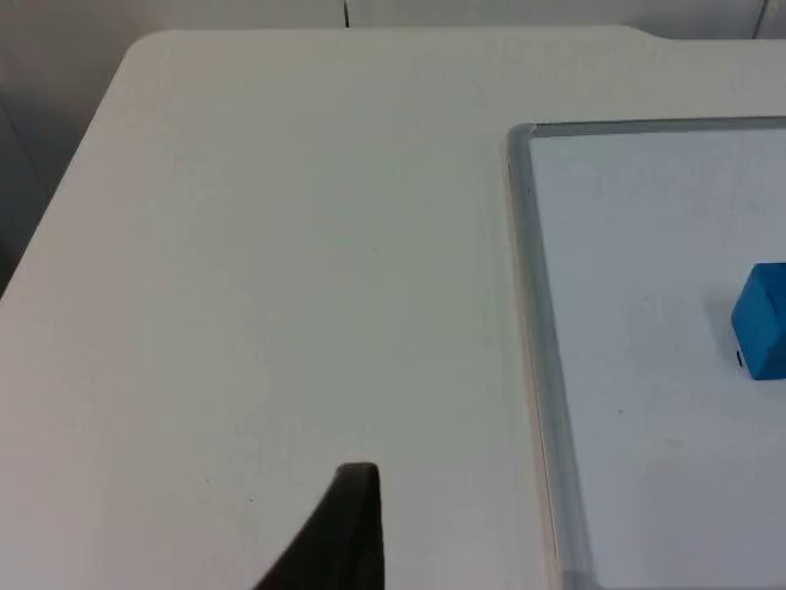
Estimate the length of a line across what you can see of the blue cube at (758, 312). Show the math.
Real size ≈ 6.9 cm
Edges: (758, 263), (758, 380)
Size in the image = 380 - 263 = 117 px
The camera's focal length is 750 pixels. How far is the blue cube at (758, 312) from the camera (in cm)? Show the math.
Depth = focal length · real size / size in the image = 750 · 6.9 / 117 = 44.2 cm
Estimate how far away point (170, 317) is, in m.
0.50
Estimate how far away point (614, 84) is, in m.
0.66
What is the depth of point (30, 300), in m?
0.51
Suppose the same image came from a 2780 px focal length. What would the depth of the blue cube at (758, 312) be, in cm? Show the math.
Depth = focal length · real size / size in the image = 2780 · 6.9 / 117 = 163.9 cm
